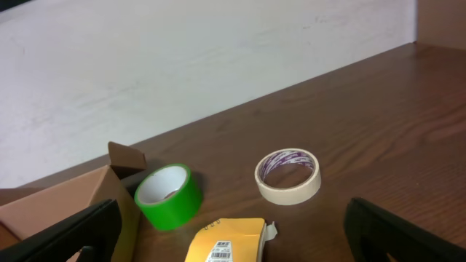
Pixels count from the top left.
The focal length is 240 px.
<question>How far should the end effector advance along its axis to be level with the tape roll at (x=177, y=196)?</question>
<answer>Only counting the approach direction, the tape roll at (x=177, y=196) is forward of the fingertip plane by 18.2 centimetres.</answer>
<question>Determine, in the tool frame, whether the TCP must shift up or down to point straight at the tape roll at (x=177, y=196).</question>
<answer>For pointing at the tape roll at (x=177, y=196), the required vertical shift in the end effector's frame is down.</answer>
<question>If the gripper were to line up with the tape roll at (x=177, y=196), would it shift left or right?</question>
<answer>In this image, the tape roll at (x=177, y=196) sits on the gripper's left.</answer>
